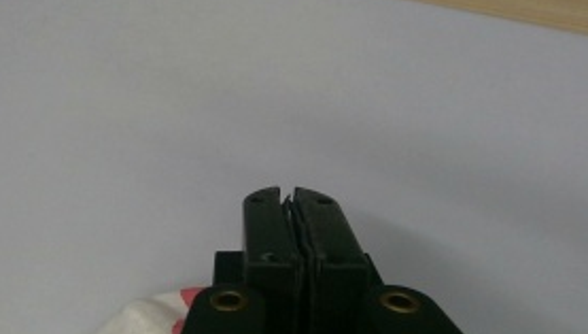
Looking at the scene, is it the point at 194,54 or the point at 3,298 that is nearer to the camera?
the point at 3,298

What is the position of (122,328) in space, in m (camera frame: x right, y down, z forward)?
(-0.050, 0.047, 0.127)

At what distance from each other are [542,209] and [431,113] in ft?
0.152

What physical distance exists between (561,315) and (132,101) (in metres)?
0.162

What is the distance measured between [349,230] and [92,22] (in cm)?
18.4

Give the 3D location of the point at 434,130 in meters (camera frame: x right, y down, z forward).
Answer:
(0.047, -0.012, 0.165)

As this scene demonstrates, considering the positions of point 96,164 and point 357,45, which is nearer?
point 96,164

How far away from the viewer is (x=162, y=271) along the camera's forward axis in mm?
142

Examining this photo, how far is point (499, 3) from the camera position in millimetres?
230

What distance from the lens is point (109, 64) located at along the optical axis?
7.76 inches

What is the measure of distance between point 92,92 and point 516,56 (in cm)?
16.6

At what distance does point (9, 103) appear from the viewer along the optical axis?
7.47 inches

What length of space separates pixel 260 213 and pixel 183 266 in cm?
6.1

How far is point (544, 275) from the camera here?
135 millimetres

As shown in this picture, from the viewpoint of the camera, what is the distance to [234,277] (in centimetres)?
8.4

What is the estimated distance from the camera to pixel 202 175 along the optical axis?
0.162 m

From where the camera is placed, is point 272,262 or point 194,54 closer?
point 272,262

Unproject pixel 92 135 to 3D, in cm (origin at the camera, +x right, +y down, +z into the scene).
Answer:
(-8.0, -1.3, 17.6)

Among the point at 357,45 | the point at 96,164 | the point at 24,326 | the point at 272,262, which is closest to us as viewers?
the point at 272,262

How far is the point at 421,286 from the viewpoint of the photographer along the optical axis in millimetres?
136

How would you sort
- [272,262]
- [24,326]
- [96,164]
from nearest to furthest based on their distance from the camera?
1. [272,262]
2. [24,326]
3. [96,164]

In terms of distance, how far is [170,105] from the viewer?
181 millimetres

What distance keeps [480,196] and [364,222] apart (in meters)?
0.037
